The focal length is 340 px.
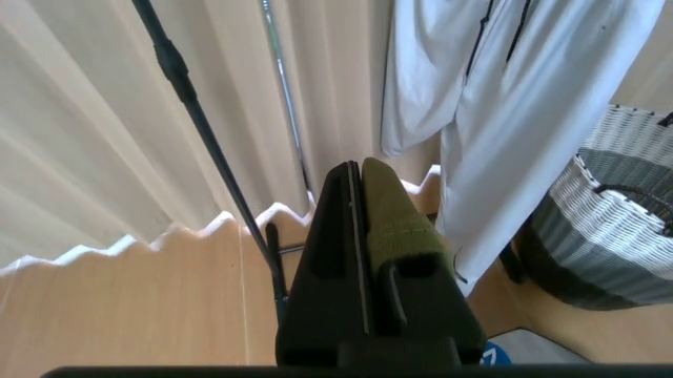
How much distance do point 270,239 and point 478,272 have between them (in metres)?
0.718

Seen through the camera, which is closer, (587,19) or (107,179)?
(587,19)

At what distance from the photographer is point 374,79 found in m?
0.878

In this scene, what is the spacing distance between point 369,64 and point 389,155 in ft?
1.178

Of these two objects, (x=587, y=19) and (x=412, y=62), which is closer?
(x=587, y=19)

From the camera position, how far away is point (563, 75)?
45.3cm

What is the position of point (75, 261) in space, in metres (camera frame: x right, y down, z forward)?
(-0.927, 0.257, 1.224)

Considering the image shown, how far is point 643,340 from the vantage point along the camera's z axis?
0.954 meters

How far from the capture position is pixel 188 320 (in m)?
1.096

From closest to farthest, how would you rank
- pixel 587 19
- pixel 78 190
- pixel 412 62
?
pixel 587 19
pixel 412 62
pixel 78 190

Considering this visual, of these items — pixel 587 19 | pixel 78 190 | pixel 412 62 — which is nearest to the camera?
pixel 587 19

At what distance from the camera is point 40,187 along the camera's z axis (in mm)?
930

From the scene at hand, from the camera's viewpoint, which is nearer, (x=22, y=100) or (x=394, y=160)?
(x=22, y=100)

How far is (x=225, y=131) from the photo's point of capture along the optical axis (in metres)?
0.950

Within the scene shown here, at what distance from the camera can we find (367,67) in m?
0.845

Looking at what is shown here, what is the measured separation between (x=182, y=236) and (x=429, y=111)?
987 mm

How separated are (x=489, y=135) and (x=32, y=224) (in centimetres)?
130.2

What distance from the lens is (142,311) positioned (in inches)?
44.09

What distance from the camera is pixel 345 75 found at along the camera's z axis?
87.0 cm

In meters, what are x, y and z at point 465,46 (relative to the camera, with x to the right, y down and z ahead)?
(0.235, -0.255, 0.599)

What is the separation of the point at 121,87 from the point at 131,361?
2.671 feet

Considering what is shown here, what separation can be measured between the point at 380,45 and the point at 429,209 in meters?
0.671

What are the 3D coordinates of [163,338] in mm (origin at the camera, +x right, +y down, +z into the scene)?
(-530, 466, 1069)
